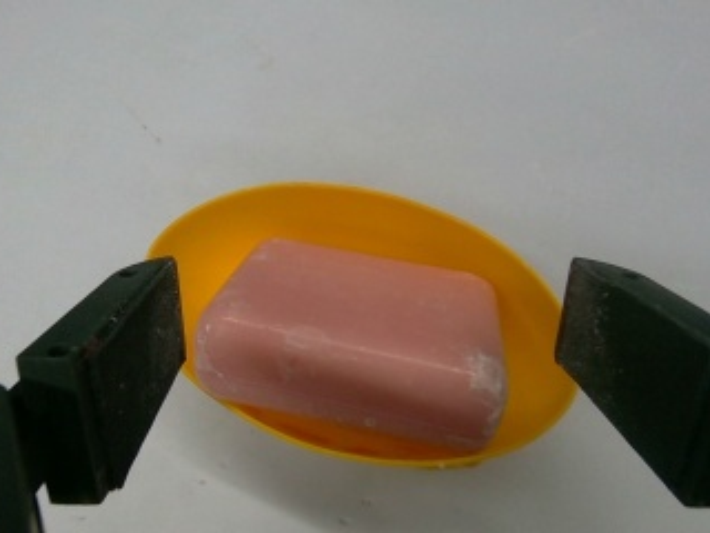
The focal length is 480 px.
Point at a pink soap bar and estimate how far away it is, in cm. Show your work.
Pixel: (349, 338)
Edge pixels: (209, 307), (504, 369)
Size in the image = √((504 − 209)² + (369 − 307)²) = 301 px
True size ≈ 7.2 cm
Distance from the camera = focal length × true size ÷ size in the image = 480 × 7.2 ÷ 301 = 11.5 cm
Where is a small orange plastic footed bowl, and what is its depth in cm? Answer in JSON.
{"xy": [345, 216], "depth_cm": 15.7}
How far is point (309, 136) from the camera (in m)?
0.235
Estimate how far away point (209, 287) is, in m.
0.165
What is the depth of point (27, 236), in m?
0.239
